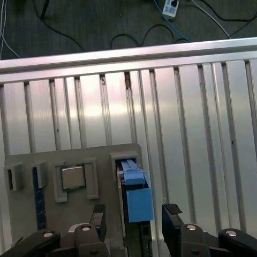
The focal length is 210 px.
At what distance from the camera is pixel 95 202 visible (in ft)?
1.05

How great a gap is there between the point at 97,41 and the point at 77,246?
3.991 feet

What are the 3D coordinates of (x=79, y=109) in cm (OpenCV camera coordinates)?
(-7.9, -3.1, 33.9)

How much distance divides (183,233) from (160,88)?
0.880 feet

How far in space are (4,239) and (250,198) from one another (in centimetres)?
39.6

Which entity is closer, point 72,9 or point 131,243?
point 131,243

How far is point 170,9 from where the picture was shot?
1.21m

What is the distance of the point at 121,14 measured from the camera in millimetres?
1196

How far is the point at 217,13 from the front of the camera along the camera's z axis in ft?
4.10

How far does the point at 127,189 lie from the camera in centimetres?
17.6

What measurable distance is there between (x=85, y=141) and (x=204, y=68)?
0.23 m

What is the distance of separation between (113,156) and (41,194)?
0.404ft

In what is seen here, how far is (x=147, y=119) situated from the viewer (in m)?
0.34

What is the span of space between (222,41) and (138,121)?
7.55 inches

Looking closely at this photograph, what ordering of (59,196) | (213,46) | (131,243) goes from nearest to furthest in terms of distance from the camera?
(131,243) → (59,196) → (213,46)

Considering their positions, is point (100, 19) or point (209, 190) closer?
point (209, 190)

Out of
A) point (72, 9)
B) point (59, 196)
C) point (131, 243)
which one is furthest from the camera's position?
point (72, 9)

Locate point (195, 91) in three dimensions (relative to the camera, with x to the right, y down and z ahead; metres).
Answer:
(0.109, -0.060, 0.349)

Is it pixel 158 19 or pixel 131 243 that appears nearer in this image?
pixel 131 243

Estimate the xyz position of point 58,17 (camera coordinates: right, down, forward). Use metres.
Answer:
(-0.392, -0.616, 1.167)

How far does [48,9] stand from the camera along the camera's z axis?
1.17 m

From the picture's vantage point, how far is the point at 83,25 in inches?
46.27

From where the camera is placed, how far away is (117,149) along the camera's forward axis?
0.33 m
